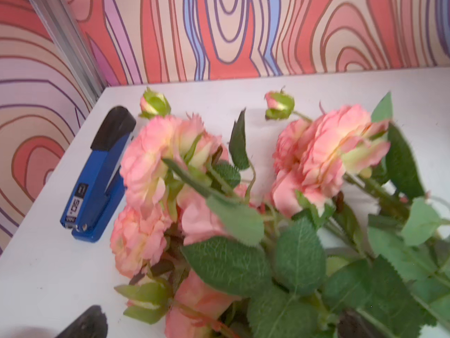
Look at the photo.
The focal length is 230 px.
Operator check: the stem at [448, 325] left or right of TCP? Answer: right
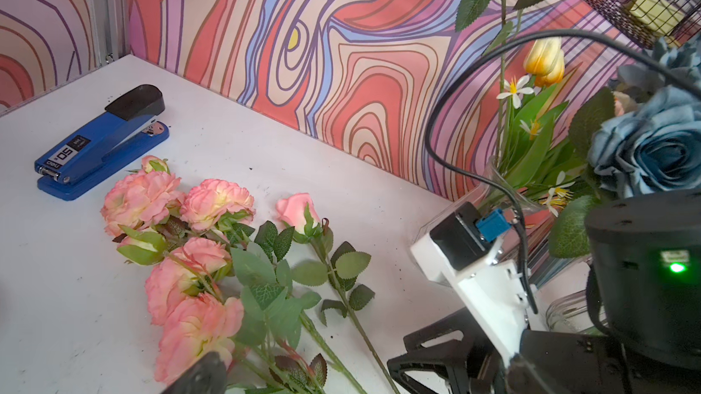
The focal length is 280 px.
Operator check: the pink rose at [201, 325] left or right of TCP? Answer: left
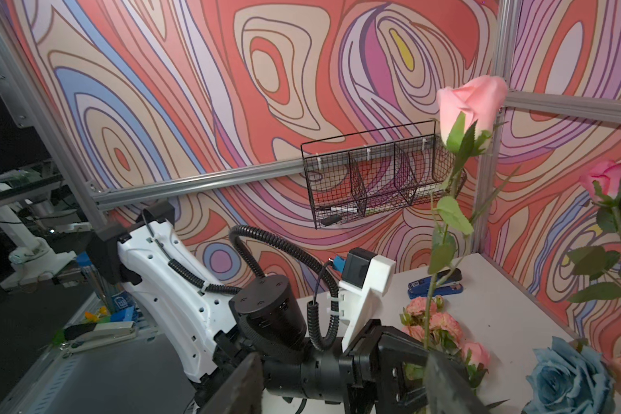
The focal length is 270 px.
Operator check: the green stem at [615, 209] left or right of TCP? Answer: right
